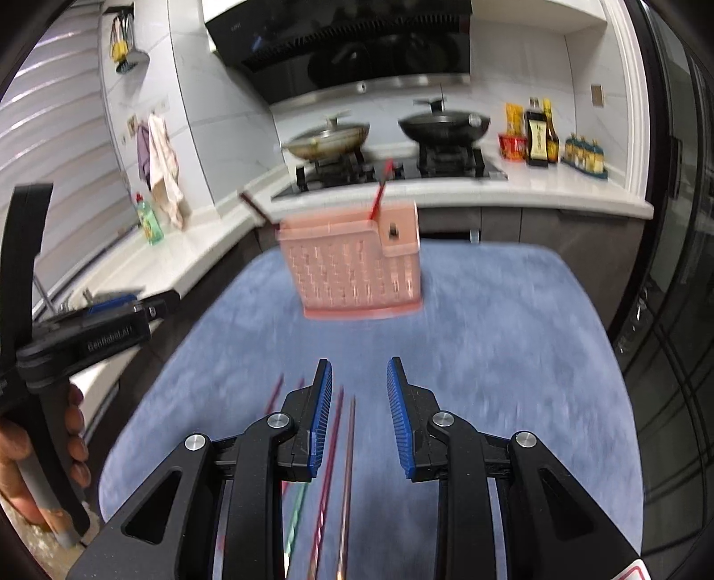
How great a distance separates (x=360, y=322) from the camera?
404mm

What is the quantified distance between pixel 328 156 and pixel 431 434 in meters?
0.940

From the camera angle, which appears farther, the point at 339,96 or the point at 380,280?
the point at 339,96

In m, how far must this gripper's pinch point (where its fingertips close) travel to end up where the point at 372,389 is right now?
0.194

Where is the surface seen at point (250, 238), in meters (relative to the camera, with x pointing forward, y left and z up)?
(0.812, 0.341, 0.194)

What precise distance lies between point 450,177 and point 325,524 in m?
0.831

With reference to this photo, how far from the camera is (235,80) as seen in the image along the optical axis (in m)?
0.773

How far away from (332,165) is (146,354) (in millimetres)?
858

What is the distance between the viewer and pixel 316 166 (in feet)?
3.125

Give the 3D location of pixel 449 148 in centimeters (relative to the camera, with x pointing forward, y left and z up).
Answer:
(78.2, -30.0, 49.9)

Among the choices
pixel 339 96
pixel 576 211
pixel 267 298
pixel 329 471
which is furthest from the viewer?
pixel 339 96

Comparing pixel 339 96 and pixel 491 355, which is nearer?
pixel 491 355

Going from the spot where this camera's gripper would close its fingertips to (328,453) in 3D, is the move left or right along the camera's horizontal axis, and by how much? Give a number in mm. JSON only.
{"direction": "left", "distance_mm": 33}

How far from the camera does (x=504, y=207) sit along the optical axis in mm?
638

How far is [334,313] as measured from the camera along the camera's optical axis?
0.418m

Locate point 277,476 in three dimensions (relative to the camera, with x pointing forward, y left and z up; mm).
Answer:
(61, 22, -48)

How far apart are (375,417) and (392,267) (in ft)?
0.617

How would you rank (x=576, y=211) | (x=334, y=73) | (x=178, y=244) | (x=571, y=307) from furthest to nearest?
(x=334, y=73)
(x=178, y=244)
(x=576, y=211)
(x=571, y=307)

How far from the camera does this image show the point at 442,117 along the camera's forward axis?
670 millimetres

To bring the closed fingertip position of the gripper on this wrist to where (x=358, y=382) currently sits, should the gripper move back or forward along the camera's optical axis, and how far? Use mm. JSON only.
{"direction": "forward", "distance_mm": 192}

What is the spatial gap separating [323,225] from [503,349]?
0.986ft

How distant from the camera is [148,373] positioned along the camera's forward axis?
444 mm

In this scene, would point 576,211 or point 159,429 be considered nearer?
point 159,429

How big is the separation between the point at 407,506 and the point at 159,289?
622 mm

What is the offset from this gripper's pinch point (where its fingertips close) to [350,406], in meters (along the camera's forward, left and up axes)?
(0.167, 0.010, -0.084)

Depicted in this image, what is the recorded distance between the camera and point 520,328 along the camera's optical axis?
0.335 m

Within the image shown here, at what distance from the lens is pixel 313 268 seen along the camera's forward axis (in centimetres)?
37.1
